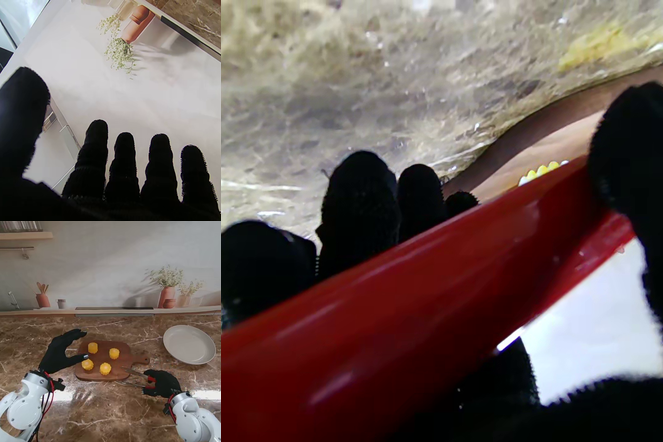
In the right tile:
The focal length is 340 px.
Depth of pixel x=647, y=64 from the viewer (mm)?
Pixel x=647, y=64 sits about 191 millimeters away.
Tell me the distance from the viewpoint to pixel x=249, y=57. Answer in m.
Pixel x=249, y=57 sits about 0.071 meters away.
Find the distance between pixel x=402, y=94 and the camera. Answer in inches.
Close to 4.4 inches.
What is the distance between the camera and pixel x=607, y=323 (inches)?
It's roughly 29.1 inches from the lens.
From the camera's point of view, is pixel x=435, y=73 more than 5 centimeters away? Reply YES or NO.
YES
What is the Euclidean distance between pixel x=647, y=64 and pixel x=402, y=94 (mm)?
It's about 156 millimeters.
